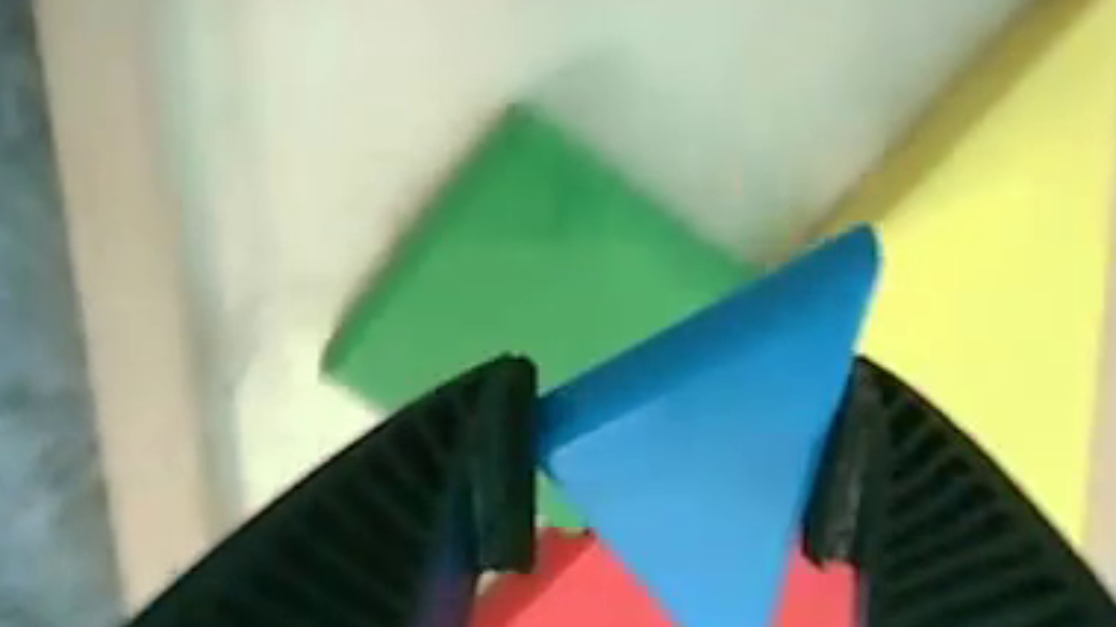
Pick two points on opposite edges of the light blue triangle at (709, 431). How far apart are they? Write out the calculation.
True span ≈ 2.3 cm
Endpoints: (561, 386), (817, 464)
Span in pixels = √((817 - 561)² + (464 - 386)²) = 268 px
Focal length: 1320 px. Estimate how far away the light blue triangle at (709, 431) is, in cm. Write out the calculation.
Distance = focal length · true span / span in pixels = 1320 · 2.3 / 268 = 11.3 cm
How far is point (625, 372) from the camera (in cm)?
11.2
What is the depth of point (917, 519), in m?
0.10
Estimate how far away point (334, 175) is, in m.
0.14
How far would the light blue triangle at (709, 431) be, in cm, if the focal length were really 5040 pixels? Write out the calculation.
Distance = focal length · true span / span in pixels = 5040 · 2.3 / 268 = 43.3 cm
